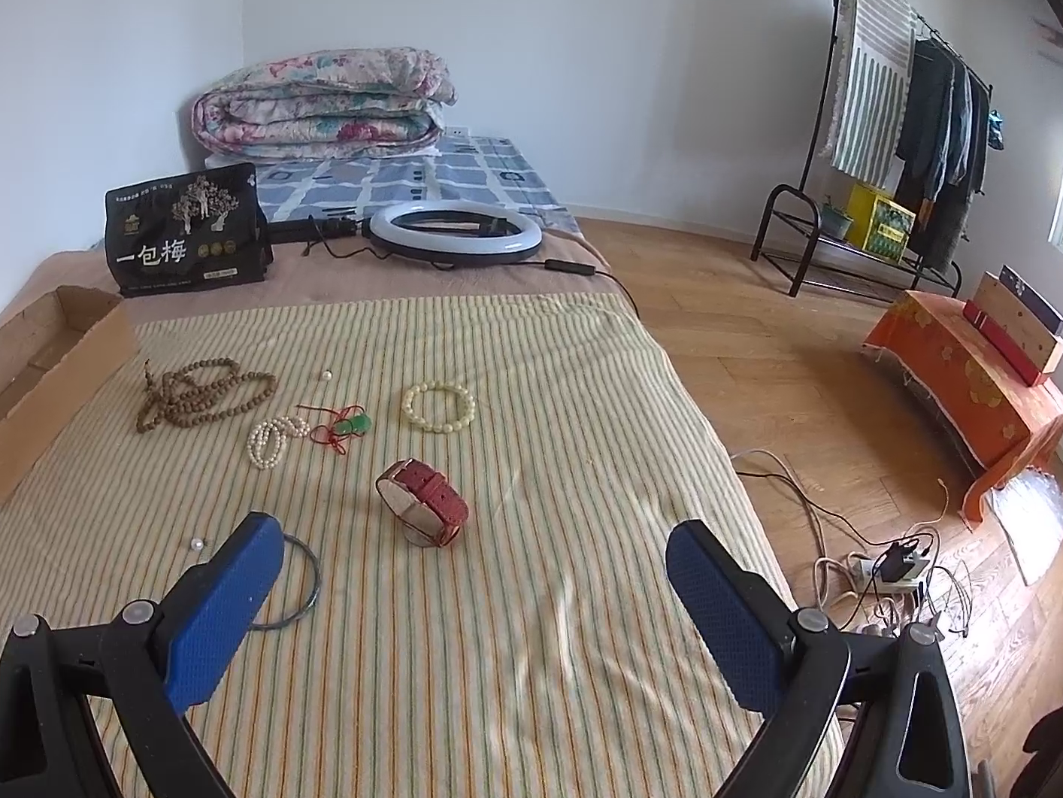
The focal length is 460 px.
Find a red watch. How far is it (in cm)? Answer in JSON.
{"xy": [431, 512], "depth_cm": 26.0}
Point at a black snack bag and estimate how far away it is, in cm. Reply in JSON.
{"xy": [193, 231], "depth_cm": 49.6}
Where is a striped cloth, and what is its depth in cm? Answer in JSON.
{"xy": [519, 679], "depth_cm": 21.6}
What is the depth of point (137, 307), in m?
0.487
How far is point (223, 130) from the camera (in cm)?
102.2
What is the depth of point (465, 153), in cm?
128.7
